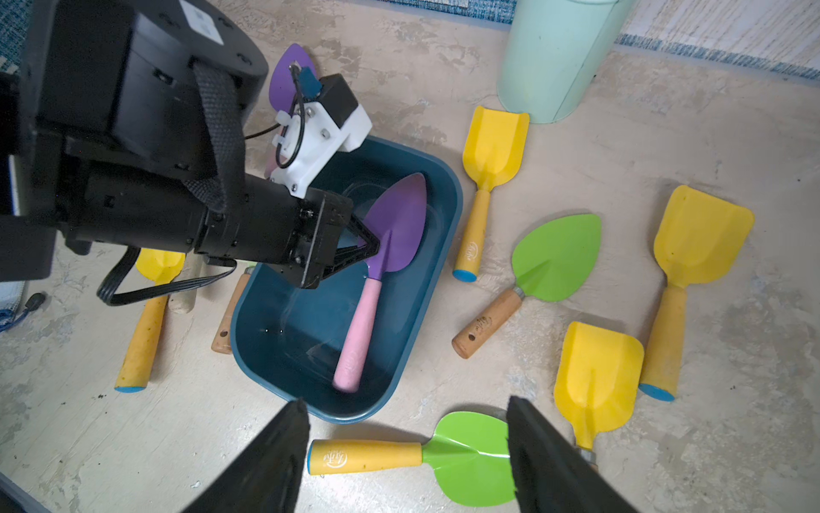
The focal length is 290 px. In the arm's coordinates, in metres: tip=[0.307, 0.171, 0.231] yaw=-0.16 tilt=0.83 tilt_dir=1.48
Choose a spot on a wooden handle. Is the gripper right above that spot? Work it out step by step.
Wooden handle: at (485, 325)
Where the gripper would land: (421, 387)
Gap right in the picture ≈ 0.063 m
Gap up in the picture ≈ 0.055 m
Picture right, in the arm's axes = (cos(yaw), sin(yaw)) = (cos(-0.16), sin(-0.16)) = (0.987, -0.159)
Picture up, in the arm's axes = (-sin(yaw), cos(yaw)) = (0.159, 0.987)
Move = gap right * picture right + gap up * picture up = 0.063 * (0.987, -0.159) + 0.055 * (0.159, 0.987) = (0.071, 0.044) m
Target = tip + move = (0.307, 0.171) + (0.071, 0.044) = (0.378, 0.215) m
Length of the move = sqrt(0.071^2 + 0.044^2) = 0.084 m
Lined up (within 0.02 m)? 0.084 >= 0.02, so no
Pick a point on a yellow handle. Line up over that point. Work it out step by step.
Yellow handle: at (334, 456)
Where the gripper would land: (421, 387)
Gap right in the picture ≈ -0.078 m
Gap up in the picture ≈ -0.053 m
Picture right, in the arm's axes = (cos(yaw), sin(yaw)) = (cos(-0.16), sin(-0.16)) = (0.987, -0.159)
Picture up, in the arm's axes = (-sin(yaw), cos(yaw)) = (0.159, 0.987)
Move = gap right * picture right + gap up * picture up = -0.078 * (0.987, -0.159) + (-0.053) * (0.159, 0.987) = (-0.085, -0.040) m
Target = tip + move = (0.307, 0.171) + (-0.085, -0.040) = (0.222, 0.131) m
Length of the move = sqrt((-0.085)^2 + (-0.040)^2) = 0.094 m
Already lined up (within 0.02 m)? 0.094 >= 0.02, so no
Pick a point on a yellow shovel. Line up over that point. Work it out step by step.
Yellow shovel: at (496, 137)
Where the gripper would land: (421, 387)
Gap right in the picture ≈ 0.096 m
Gap up in the picture ≈ 0.269 m
Picture right, in the arm's axes = (cos(yaw), sin(yaw)) = (cos(-0.16), sin(-0.16)) = (0.987, -0.159)
Picture up, in the arm's axes = (-sin(yaw), cos(yaw)) = (0.159, 0.987)
Move = gap right * picture right + gap up * picture up = 0.096 * (0.987, -0.159) + 0.269 * (0.159, 0.987) = (0.138, 0.250) m
Target = tip + move = (0.307, 0.171) + (0.138, 0.250) = (0.445, 0.421) m
Length of the move = sqrt(0.138^2 + 0.250^2) = 0.286 m
Already lined up (within 0.02 m)? 0.286 >= 0.02, so no
